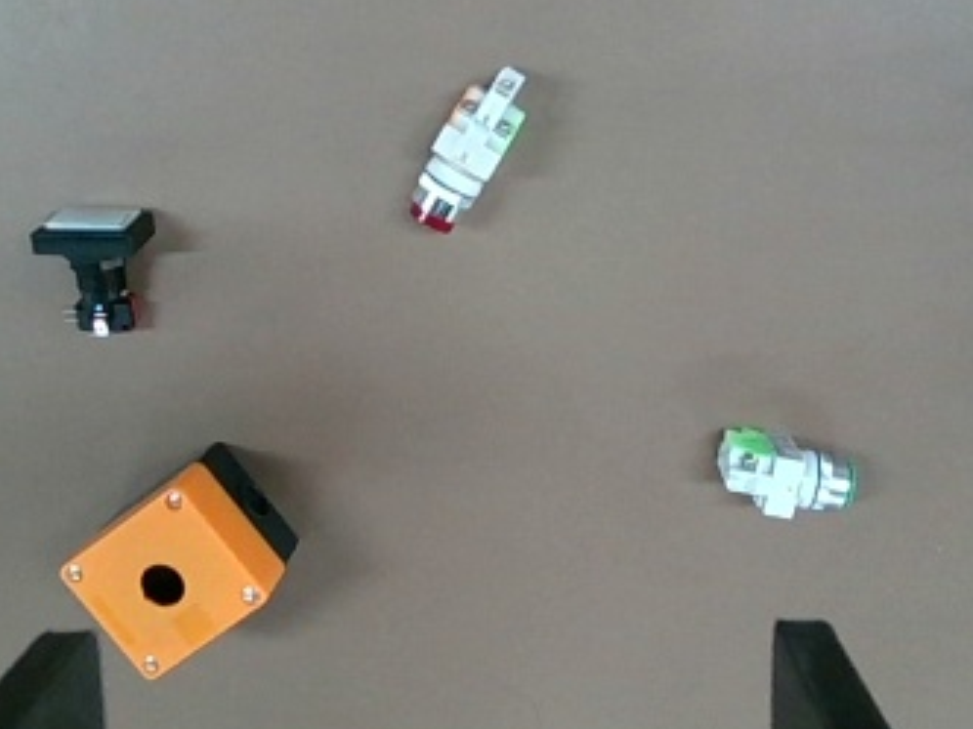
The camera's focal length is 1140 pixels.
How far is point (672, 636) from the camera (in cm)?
59.5
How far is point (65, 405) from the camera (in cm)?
59.2
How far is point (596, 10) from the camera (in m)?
0.542
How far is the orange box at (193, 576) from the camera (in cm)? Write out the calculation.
Physical span ~ 7.4 cm
Edges: (139, 505), (233, 628)
Span in the image = sqrt((233 - 139)**2 + (628 - 505)**2) = 155 px
Depth = focal length * physical span / span in the image = 1140 * 7.4 / 155 = 54.4 cm
